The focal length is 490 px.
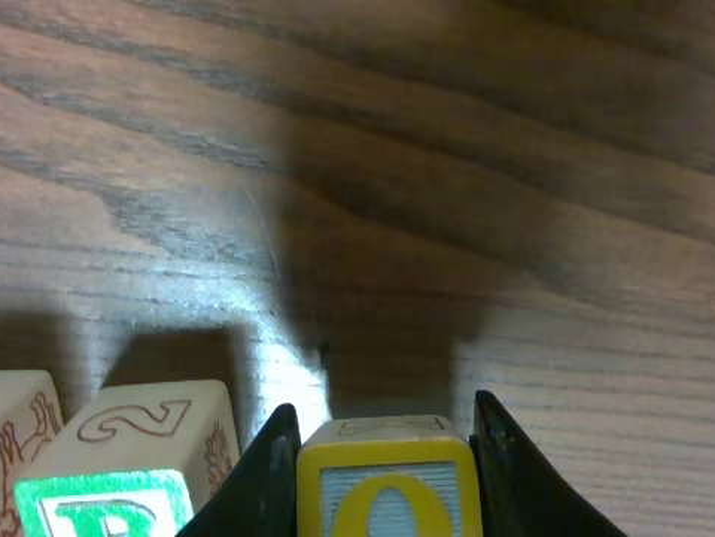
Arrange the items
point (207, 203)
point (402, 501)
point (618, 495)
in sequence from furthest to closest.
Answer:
point (618, 495), point (207, 203), point (402, 501)

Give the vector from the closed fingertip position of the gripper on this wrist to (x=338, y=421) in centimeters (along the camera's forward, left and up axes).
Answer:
(1.4, 0.7, 0.0)

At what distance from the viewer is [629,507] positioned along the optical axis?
0.124 meters

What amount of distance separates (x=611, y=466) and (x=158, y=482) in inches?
4.16

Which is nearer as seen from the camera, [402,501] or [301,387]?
[402,501]

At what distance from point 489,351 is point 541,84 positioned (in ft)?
0.191

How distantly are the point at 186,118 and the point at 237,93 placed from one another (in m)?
0.011

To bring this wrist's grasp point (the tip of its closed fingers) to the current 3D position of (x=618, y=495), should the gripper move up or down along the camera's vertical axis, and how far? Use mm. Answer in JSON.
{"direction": "down", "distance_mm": 25}

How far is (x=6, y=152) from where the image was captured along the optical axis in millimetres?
97

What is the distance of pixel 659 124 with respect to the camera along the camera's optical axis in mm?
96

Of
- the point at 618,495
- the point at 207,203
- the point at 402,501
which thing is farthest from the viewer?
the point at 618,495

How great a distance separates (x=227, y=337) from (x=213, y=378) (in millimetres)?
11

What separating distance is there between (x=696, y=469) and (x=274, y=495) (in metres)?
0.113

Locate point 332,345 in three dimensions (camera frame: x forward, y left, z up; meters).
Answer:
(0.109, 0.005, -0.017)

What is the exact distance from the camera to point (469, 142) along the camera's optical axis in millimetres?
97

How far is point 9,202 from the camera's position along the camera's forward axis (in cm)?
10.0

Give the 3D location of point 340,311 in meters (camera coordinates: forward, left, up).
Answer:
(0.107, 0.004, -0.009)

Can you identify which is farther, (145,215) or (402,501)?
(145,215)

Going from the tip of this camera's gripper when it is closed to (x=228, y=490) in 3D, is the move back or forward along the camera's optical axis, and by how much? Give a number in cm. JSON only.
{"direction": "back", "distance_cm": 3.0}

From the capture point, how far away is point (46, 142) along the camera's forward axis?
96 mm

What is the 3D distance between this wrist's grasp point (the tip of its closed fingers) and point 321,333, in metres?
0.026

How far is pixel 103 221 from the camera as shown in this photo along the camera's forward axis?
0.101 meters

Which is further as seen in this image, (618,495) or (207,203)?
(618,495)

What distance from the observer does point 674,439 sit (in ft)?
0.387

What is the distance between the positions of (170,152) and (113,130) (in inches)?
0.45

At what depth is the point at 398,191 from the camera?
0.100 meters

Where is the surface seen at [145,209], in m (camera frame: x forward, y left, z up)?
(0.100, 0.044, 0.012)
